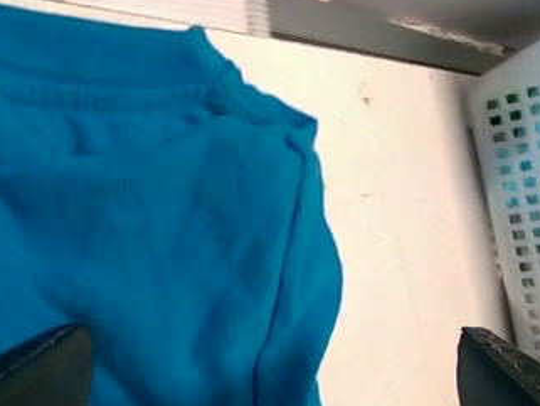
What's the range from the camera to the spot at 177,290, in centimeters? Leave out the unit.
18.1
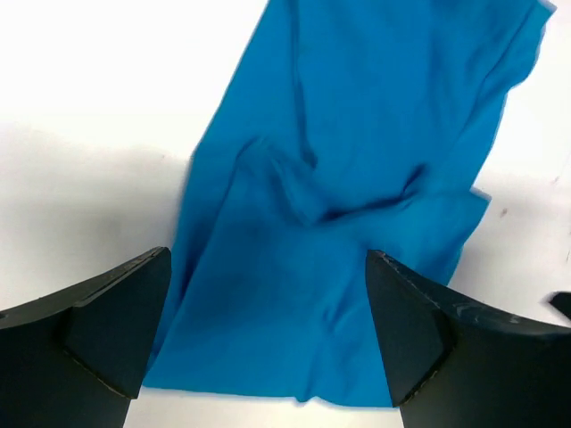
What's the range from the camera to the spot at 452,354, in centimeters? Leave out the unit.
7.4
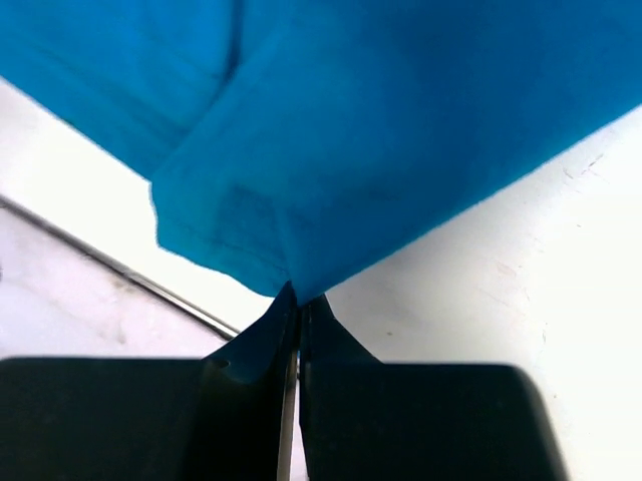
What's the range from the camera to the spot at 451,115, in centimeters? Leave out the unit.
9.1
